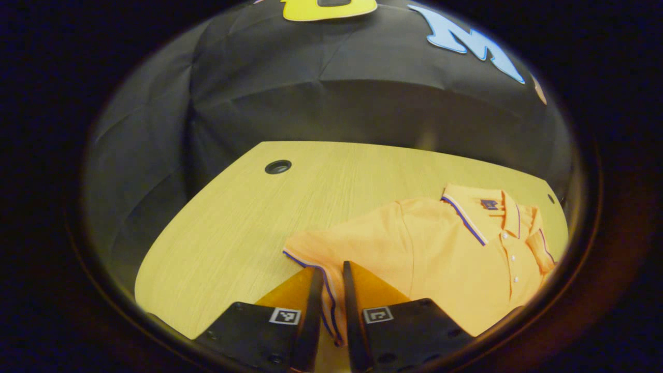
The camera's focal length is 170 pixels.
sensor-to-pixel (326, 113) distance (inches) = 15.5
pixel (213, 89) vs the wooden table located at (233, 223) nearer camera = wooden table located at (233, 223)
3D dist the orange polo shirt located at (440, 248) to the wooden table located at (233, 223) (inches) = 11.1
the orange polo shirt located at (440, 248) minus pixel (314, 311) depth (inches) = 3.5
distant one of pixel (262, 109), pixel (455, 173) = pixel (262, 109)
